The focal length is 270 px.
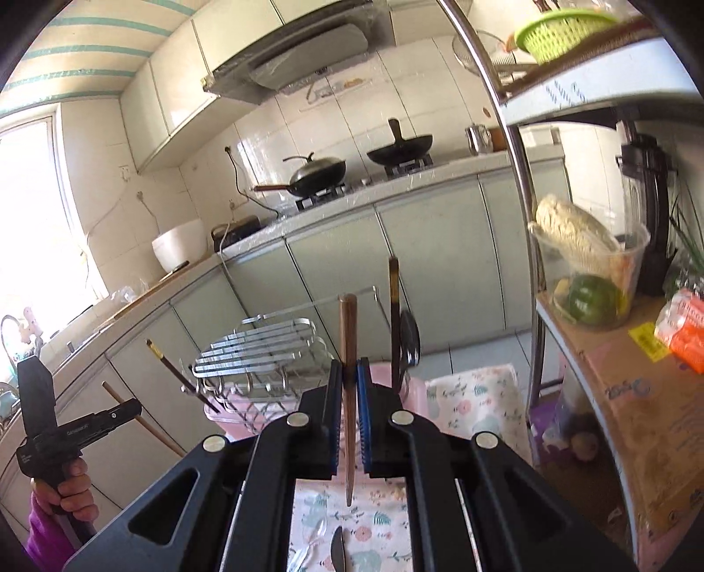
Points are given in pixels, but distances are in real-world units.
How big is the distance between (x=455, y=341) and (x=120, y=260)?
70.10 inches

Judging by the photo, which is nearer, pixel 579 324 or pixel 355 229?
pixel 579 324

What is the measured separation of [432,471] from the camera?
0.186 feet

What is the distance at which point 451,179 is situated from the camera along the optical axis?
829mm

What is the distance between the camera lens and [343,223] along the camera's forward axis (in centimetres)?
99.3

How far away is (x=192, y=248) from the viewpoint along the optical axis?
121.7 cm

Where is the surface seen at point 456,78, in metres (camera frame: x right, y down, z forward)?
(0.576, -1.193, 1.017)

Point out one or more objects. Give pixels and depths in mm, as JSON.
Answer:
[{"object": "dark spoon", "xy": [410, 339], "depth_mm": 202}, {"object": "pink drip tray", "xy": [229, 418], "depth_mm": 301}]

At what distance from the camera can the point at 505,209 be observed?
827 millimetres

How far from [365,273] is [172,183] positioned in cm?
158.9

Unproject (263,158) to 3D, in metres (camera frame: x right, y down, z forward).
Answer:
(-0.535, -0.874, 1.459)

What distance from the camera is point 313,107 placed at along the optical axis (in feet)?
4.141

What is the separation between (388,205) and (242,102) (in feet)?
3.602

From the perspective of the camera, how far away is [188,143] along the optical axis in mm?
1298

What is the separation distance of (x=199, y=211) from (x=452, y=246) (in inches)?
68.44

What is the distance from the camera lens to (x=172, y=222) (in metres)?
1.492

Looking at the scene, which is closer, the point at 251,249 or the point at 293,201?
the point at 251,249

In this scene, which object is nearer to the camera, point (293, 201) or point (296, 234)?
point (296, 234)
